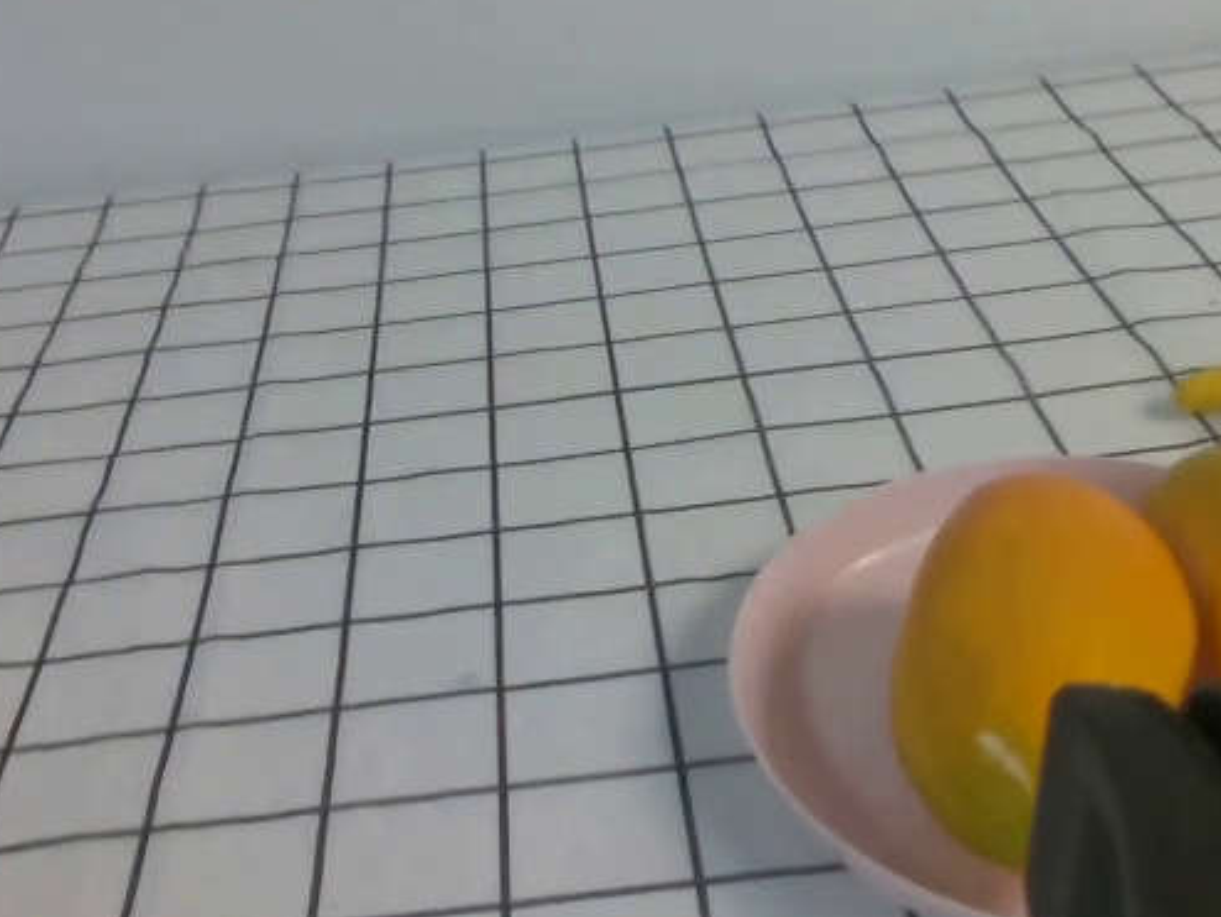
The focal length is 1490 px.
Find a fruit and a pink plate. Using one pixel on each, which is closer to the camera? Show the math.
Fruit: pixel (1049, 584), depth ≈ 33.9 cm
Pink plate: pixel (819, 621), depth ≈ 42.6 cm
Depths: 33.9 < 42.6
Answer: fruit
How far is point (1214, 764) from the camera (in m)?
0.10
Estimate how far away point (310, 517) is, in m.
0.52
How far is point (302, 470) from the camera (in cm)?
54.3
